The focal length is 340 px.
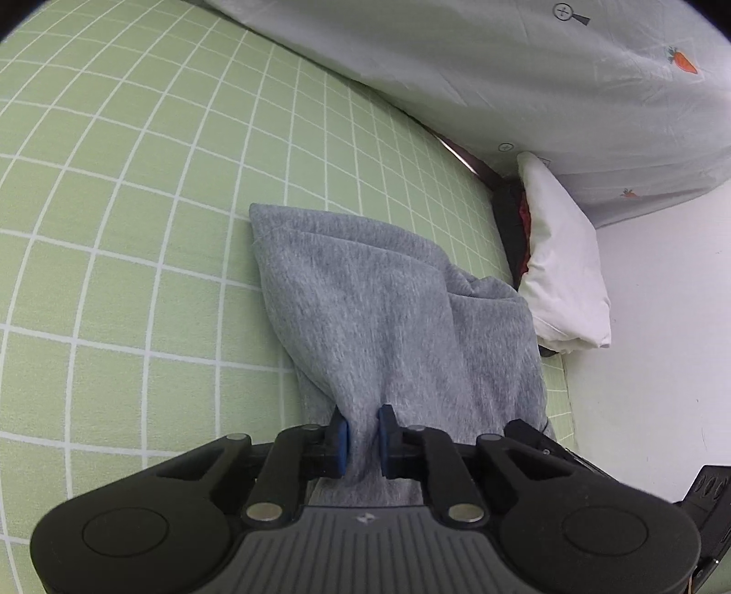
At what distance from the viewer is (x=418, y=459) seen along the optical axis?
0.097 metres

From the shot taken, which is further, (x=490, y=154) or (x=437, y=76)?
(x=490, y=154)

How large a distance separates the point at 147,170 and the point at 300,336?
13.5 cm

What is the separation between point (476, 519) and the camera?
0.058 m

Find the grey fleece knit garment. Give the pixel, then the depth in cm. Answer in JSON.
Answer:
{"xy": [389, 310], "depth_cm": 18.3}

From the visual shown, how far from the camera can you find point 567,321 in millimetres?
423

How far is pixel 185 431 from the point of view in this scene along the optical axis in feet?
0.451

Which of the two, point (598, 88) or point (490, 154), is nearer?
point (598, 88)

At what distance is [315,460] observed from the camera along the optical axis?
0.304ft

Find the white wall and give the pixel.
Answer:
[663, 365]

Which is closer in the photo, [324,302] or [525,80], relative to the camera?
[324,302]

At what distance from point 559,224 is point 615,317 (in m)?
0.282

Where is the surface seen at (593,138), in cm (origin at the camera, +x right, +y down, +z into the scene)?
(36.3, -30.9, 38.3)

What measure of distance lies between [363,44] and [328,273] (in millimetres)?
325

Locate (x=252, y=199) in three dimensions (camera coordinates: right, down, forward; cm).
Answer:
(-7.2, -8.7, 20.0)

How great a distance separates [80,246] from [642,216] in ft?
2.848

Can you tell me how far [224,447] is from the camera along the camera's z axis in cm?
8.7

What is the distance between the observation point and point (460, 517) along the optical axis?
0.058m

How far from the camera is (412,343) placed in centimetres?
18.3
